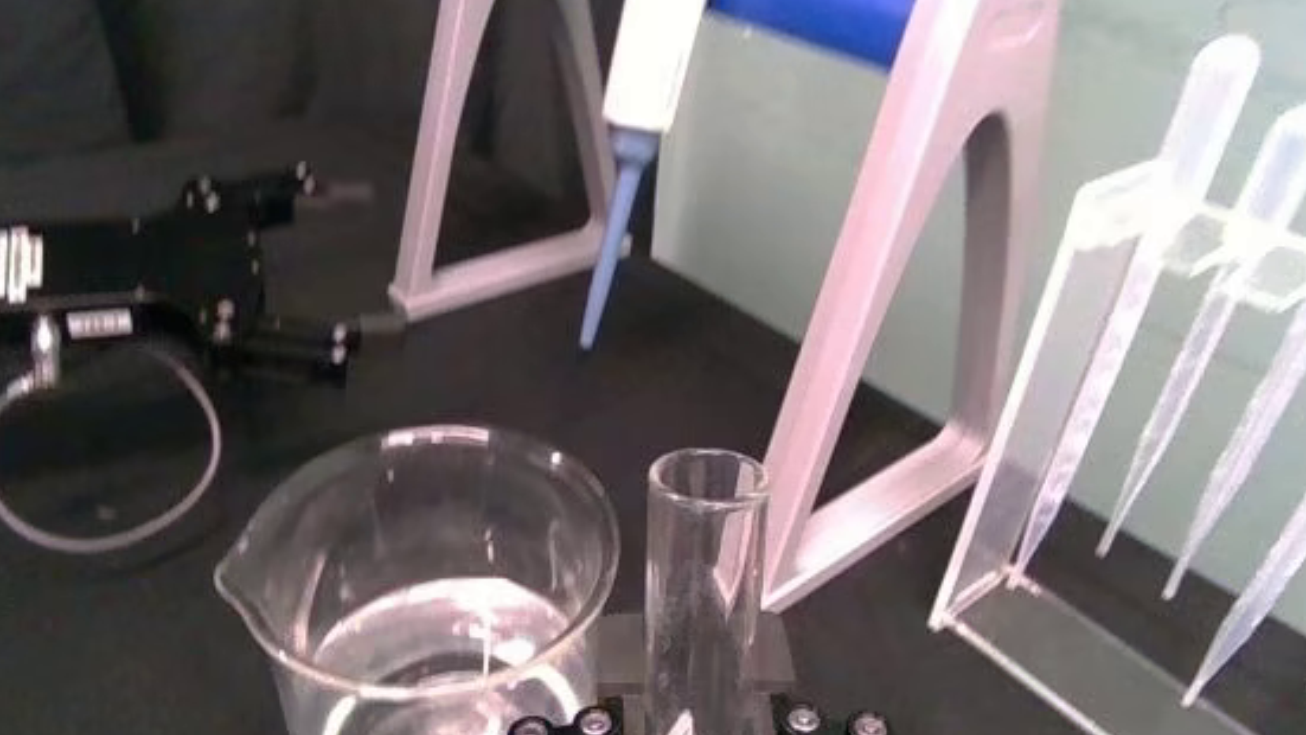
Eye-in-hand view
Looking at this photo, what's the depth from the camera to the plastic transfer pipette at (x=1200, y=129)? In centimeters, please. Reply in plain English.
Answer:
About 26.0 cm.
